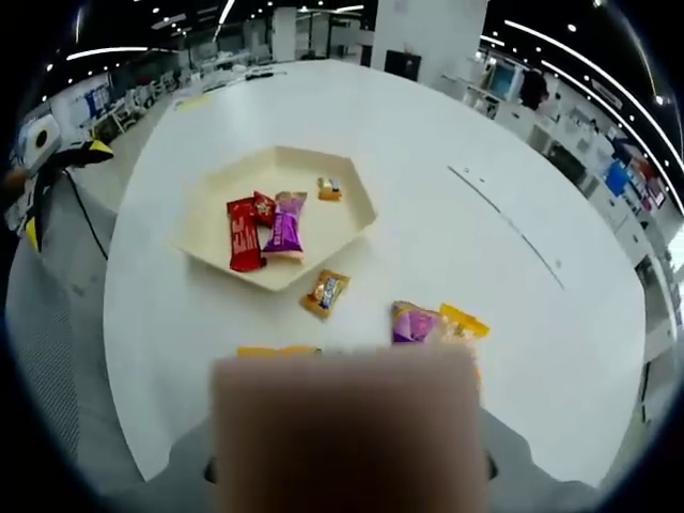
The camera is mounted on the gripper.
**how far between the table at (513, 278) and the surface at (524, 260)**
about 4.8 cm

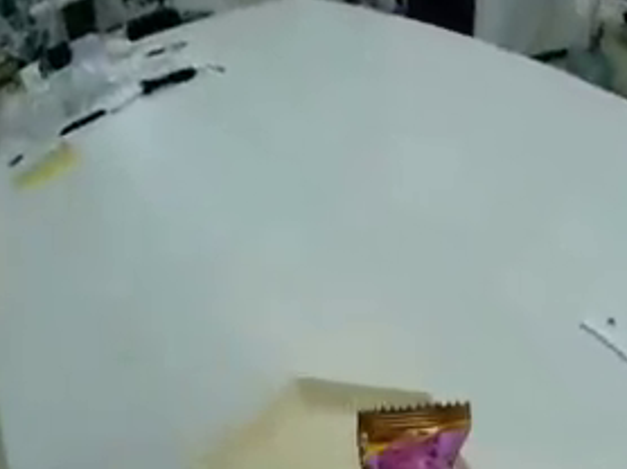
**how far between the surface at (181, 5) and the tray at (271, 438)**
about 581.7 cm

